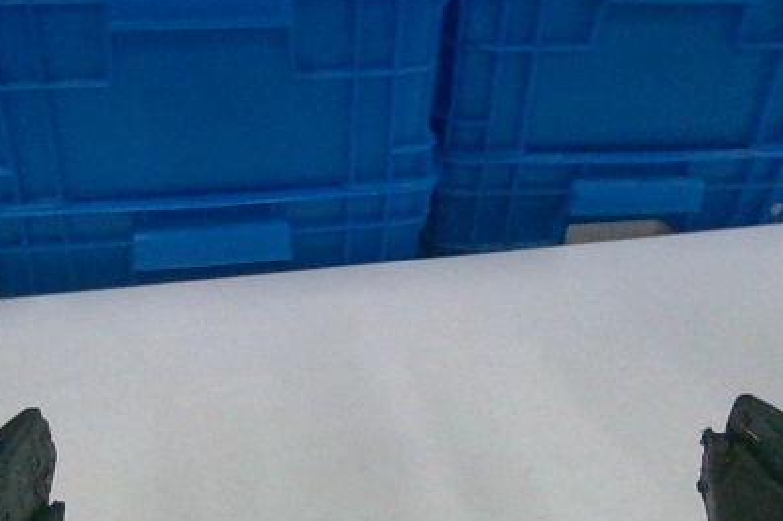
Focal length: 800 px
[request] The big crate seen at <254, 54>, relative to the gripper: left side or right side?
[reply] left
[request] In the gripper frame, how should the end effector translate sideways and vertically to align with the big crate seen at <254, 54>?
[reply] 1.8 inches to the left, 2.6 inches down
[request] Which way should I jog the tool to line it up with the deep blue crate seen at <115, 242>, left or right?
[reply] left
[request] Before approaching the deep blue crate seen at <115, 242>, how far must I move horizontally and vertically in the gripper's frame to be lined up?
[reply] 5.6 inches to the left, 7.3 inches down
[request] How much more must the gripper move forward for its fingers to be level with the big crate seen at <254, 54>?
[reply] 15.6 inches
